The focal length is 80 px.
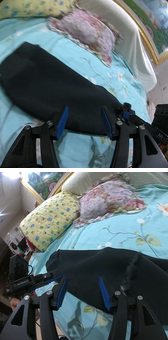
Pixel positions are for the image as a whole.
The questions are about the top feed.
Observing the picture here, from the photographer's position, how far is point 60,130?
0.071m

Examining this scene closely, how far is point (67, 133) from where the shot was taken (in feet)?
0.434

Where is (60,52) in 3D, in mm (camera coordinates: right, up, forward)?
(-81, 111, 255)

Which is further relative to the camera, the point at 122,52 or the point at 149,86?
the point at 149,86

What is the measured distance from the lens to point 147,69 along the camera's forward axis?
0.689 metres

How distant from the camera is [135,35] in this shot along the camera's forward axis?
45.1cm

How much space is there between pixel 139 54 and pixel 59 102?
77.4 cm

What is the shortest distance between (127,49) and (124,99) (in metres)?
0.415

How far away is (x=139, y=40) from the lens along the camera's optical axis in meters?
0.491

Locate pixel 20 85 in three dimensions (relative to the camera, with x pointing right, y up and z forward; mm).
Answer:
(-113, -1, 109)

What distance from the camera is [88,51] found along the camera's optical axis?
396 mm

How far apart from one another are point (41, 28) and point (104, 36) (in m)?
0.357

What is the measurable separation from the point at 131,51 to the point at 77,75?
1.991ft

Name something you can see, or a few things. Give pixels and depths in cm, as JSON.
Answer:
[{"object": "turquoise flowered bedsheet", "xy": [112, 72], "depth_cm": 48.8}, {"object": "black pants", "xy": [50, 80], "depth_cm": 15.8}]

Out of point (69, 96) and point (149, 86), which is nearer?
point (69, 96)

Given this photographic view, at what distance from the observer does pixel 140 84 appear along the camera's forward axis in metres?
0.737

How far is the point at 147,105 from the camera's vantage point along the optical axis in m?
1.310
